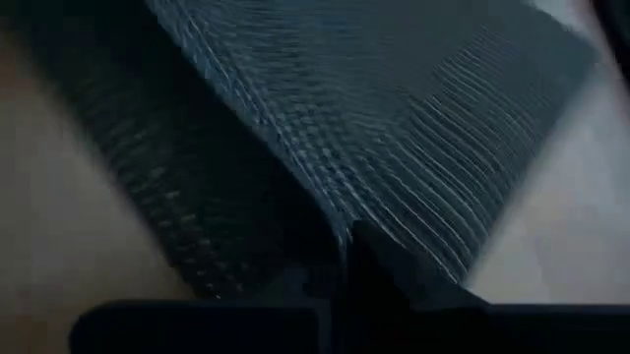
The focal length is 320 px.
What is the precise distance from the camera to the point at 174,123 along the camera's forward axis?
128 mm

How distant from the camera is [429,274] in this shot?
67 millimetres

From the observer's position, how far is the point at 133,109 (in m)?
0.13

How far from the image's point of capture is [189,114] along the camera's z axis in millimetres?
130

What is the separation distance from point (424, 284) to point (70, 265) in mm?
118

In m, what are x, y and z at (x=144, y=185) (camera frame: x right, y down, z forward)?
(-0.066, 0.003, 0.122)

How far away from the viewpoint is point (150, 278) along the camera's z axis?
0.12 m

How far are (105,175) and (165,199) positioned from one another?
2.6 cm

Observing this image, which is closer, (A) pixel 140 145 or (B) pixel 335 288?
(B) pixel 335 288

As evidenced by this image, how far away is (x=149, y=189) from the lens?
122 mm

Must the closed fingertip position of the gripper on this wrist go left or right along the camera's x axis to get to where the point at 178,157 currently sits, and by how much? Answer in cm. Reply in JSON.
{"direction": "left", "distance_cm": 6.4}

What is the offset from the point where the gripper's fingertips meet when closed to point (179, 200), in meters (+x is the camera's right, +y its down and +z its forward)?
(-0.063, -0.010, 0.012)

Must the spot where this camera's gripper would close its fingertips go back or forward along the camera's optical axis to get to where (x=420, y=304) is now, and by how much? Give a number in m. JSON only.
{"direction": "back", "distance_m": 0.054}

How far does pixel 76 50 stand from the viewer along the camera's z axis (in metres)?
0.13

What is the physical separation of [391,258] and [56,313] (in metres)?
0.11

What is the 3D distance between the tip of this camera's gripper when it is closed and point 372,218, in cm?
3.4

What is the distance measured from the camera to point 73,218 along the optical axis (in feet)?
0.38

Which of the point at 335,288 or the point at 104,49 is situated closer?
the point at 335,288

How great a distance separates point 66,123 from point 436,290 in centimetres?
14.2

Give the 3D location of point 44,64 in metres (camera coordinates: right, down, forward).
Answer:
(-0.106, -0.045, 0.124)

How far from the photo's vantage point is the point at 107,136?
0.12m

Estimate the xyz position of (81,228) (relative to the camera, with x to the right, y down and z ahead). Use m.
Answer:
(-0.085, 0.018, 0.115)

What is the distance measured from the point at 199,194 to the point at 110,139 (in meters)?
0.04

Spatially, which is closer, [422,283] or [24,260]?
[422,283]
